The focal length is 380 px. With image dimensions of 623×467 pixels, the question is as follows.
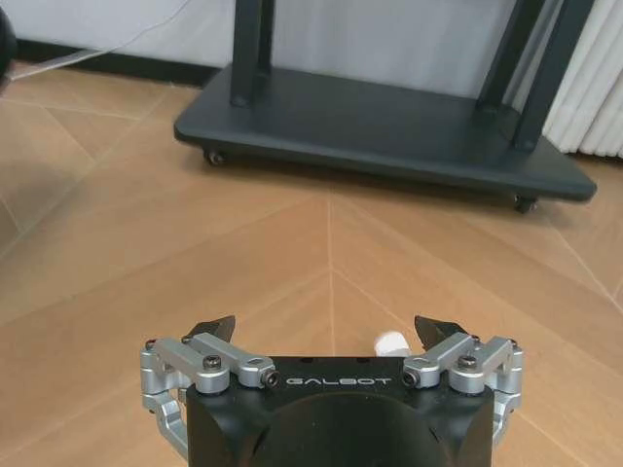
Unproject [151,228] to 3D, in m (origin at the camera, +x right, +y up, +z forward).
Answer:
(-0.231, 0.013, 0.561)

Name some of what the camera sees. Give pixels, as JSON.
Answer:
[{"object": "bottle", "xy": [392, 341]}]

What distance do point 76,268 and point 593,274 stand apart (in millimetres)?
735

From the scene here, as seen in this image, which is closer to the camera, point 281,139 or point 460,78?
point 281,139

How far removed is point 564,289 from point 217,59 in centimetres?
87.8

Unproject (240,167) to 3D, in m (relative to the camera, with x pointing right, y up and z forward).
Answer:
(-0.124, 0.129, 0.711)

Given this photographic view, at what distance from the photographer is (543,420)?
0.382m

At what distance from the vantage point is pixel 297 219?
0.624m

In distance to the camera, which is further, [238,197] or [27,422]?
[238,197]

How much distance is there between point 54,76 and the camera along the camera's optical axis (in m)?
0.941

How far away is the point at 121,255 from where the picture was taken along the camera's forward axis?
1.664 ft

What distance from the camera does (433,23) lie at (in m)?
0.872

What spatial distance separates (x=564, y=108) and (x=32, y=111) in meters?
1.153

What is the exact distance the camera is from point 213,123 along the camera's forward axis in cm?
59.3

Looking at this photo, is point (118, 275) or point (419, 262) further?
point (419, 262)

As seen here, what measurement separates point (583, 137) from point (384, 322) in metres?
0.720

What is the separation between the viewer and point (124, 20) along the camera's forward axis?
896 mm

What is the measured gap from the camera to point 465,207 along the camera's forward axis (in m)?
0.668
